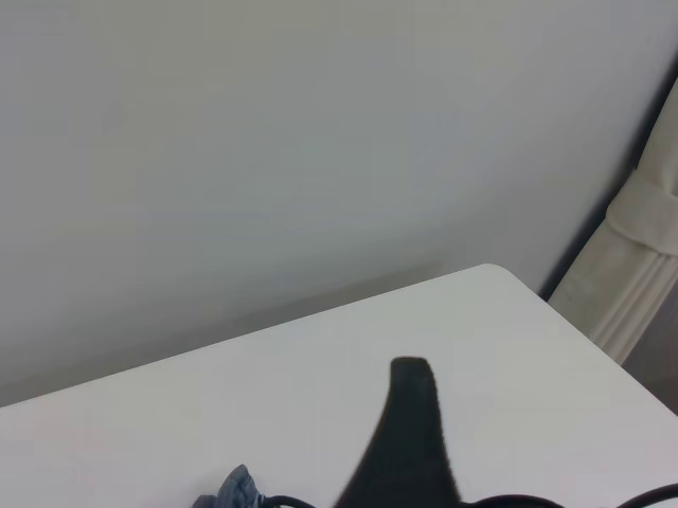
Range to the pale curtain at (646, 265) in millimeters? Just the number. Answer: 1137
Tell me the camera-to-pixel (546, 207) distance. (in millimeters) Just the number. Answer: 1055
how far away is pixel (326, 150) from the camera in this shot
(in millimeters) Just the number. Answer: 667
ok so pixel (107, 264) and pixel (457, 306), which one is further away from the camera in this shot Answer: pixel (457, 306)
